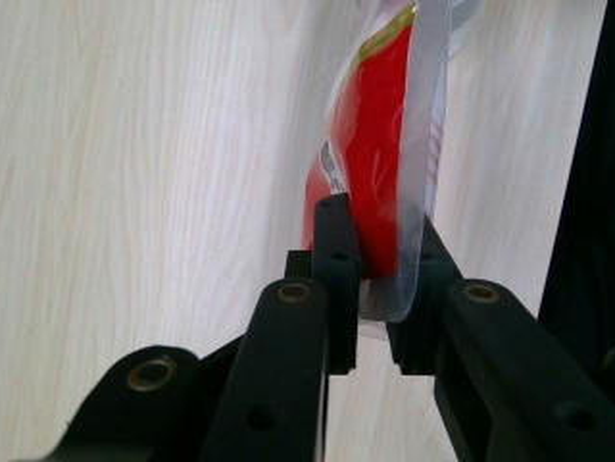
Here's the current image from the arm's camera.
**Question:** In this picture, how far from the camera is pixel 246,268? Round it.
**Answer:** Approx. 36 centimeters.

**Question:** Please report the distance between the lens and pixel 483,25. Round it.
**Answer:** Approx. 32 centimeters.

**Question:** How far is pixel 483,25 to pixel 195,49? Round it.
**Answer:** Approx. 24 centimeters.

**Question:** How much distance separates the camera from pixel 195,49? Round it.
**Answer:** Approx. 37 centimeters.

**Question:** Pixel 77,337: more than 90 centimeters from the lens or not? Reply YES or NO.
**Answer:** NO.

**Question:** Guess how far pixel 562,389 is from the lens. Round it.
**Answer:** Approx. 5 centimeters.

